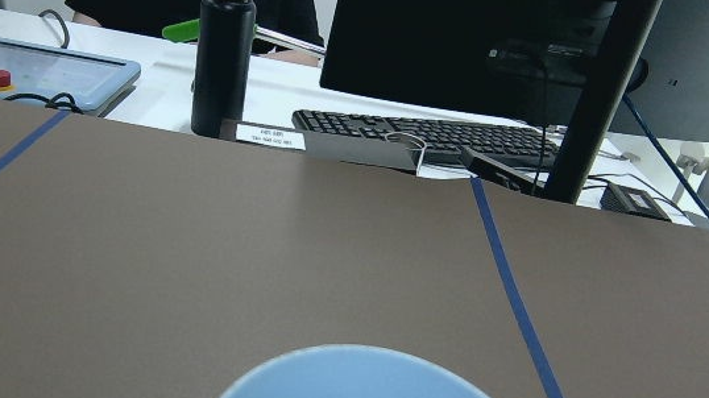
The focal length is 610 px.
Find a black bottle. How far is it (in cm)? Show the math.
Location: (223, 50)
Edge pixels: (198, 46), (250, 51)
Apparent size = sqrt((250 - 198)^2 + (51 - 46)^2) = 52 px
Actual size ≈ 6.8 cm
Distance = focal length * actual size / apparent size = 610 * 6.8 / 52 = 79.8 cm
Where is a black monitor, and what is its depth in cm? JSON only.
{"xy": [493, 9], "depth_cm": 63.2}
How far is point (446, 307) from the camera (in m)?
0.410
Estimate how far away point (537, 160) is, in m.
0.915
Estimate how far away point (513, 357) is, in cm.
37.7
